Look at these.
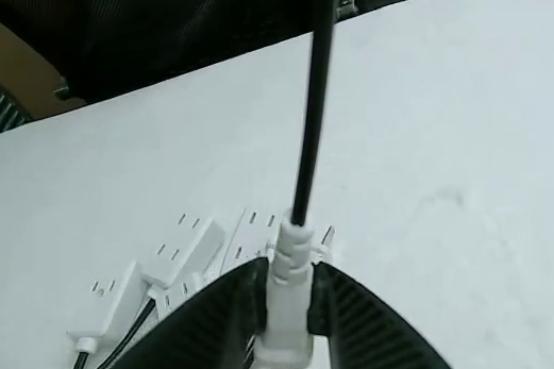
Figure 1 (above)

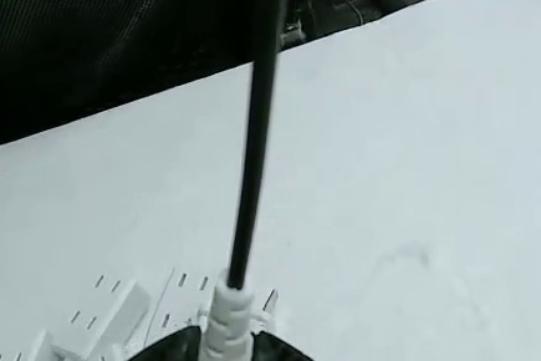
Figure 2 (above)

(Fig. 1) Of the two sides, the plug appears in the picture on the left.
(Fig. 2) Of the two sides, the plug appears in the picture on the left.
